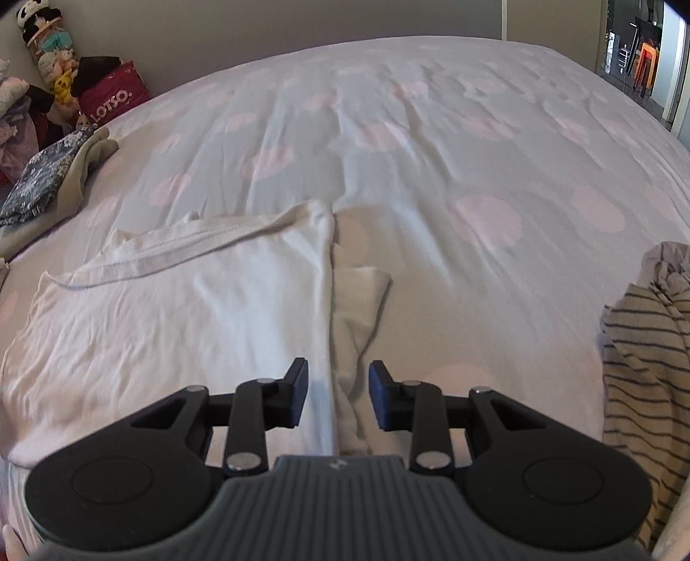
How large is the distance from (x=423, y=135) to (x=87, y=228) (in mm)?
520

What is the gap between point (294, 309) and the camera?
251 mm

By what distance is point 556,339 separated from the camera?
0.20 metres

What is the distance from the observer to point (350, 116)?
41.9cm

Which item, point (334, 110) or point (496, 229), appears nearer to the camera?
point (496, 229)

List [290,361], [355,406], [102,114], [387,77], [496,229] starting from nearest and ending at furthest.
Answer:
[355,406] → [290,361] → [496,229] → [387,77] → [102,114]

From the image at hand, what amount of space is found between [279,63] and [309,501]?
929mm

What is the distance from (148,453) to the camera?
2.04 inches

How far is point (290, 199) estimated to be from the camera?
0.33m

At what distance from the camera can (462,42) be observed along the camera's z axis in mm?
663

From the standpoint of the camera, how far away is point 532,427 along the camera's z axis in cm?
6.7

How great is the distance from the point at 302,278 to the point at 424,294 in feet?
0.33

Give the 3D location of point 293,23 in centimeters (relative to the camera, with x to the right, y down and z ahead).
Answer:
(-23.2, -132.4, 118.7)

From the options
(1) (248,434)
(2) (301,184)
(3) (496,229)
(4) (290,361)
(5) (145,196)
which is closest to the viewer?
(1) (248,434)

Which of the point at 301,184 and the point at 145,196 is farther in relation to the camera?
the point at 145,196

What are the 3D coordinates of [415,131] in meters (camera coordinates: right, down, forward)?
(0.097, -0.203, 0.369)

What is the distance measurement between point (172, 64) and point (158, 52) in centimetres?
12.1

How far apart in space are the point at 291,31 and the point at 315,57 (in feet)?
2.95

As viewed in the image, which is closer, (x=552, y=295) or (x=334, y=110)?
(x=552, y=295)

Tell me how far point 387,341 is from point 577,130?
0.45 m

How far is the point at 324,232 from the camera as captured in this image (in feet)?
0.93

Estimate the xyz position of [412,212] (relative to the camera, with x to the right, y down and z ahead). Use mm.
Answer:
(68, -72, 289)

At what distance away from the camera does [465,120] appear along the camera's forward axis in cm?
37.4
